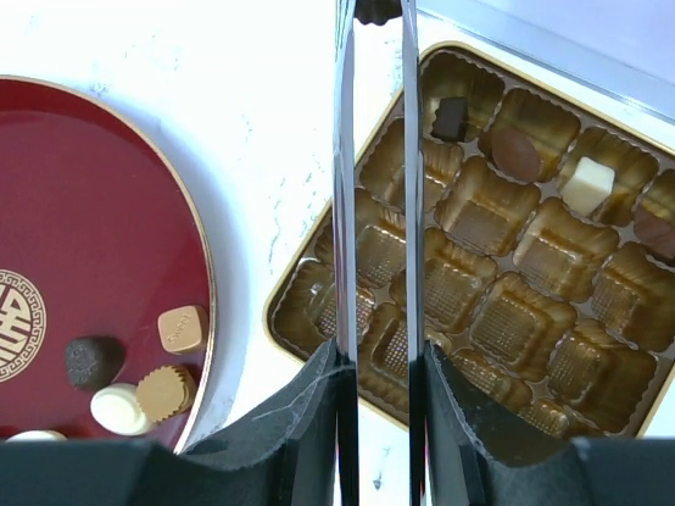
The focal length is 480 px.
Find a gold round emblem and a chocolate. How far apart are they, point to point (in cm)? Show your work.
Gold round emblem: at (22, 312), depth ≈ 29.0 cm
Chocolate: at (451, 123), depth ≈ 25.6 cm
Gap across the image ≈ 27.9 cm
Depth gap = 29.0 − 25.6 = 3.4 cm
Distance = √(gap across the image² + depth gap²) = √(27.9² + 3.4²) = 28.1 cm
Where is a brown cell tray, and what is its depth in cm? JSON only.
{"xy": [558, 313], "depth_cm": 24.3}
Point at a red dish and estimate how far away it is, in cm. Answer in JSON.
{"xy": [104, 251], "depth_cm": 29.3}
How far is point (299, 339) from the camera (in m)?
0.25
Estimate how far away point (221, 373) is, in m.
0.28
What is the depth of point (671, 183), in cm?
24.0
